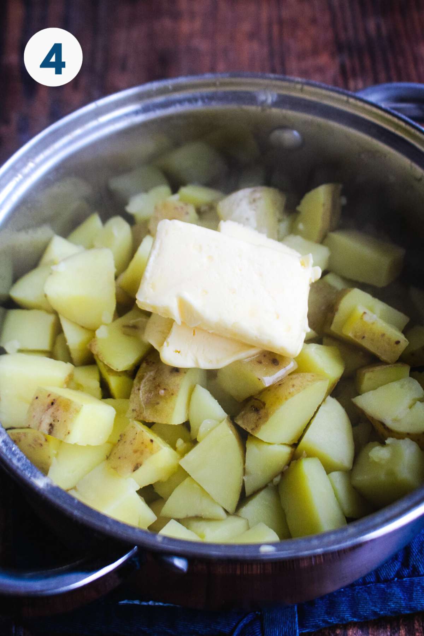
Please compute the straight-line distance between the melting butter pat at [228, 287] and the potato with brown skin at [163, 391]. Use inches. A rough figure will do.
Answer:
2 in
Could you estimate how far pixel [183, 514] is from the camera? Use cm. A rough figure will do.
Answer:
34 cm
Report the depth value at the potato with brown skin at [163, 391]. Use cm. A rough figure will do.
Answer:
36 cm
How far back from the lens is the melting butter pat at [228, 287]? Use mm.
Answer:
349 mm
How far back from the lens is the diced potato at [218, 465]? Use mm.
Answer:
348 mm
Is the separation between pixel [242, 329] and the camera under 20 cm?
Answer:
no
